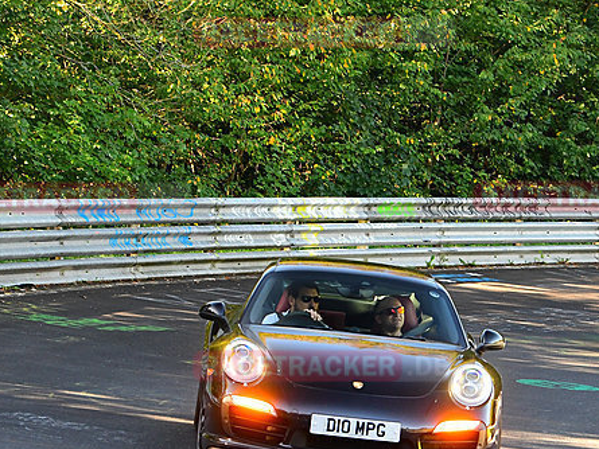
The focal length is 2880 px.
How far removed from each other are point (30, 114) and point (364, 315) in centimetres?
2275

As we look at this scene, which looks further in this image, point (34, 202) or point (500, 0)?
point (500, 0)

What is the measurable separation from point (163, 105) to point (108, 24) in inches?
170

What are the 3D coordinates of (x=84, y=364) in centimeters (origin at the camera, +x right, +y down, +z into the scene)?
(-174, 114, 2336)

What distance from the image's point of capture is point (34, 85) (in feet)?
132

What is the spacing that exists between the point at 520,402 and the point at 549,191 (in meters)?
38.1

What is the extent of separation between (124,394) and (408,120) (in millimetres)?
38003

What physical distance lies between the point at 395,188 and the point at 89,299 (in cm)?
2307

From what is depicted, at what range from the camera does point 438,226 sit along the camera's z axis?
4826 centimetres

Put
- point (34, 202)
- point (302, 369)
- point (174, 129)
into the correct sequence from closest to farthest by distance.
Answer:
1. point (302, 369)
2. point (34, 202)
3. point (174, 129)

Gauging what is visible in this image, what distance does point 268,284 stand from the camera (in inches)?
725

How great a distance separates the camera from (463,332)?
1815 centimetres

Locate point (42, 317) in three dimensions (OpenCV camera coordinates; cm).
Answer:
(-260, 95, 2915)

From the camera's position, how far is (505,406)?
22.2m

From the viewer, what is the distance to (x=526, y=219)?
2056 inches

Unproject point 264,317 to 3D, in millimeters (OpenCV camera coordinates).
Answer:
(-215, 576, 17752)

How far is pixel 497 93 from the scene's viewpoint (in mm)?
59844

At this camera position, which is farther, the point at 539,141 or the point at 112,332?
the point at 539,141

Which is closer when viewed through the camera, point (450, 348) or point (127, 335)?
point (450, 348)

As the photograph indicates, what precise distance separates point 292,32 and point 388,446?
116 feet

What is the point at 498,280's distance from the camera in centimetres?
4453

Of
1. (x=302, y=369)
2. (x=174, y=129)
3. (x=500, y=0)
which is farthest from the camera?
(x=500, y=0)

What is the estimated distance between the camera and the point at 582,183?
6257cm
